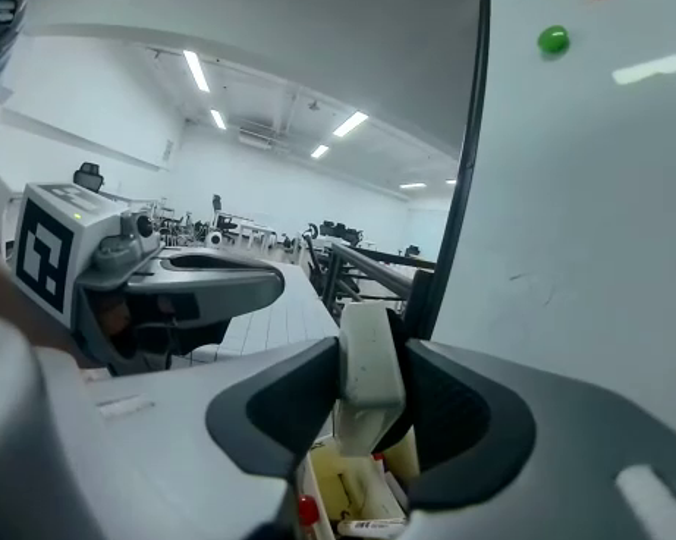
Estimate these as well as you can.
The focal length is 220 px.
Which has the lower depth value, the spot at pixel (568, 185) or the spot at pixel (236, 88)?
spot at pixel (568, 185)
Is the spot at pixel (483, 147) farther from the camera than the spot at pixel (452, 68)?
no
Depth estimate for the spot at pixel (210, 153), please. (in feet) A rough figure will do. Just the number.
16
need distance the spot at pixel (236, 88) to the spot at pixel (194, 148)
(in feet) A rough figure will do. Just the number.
8
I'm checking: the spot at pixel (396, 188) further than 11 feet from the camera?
yes
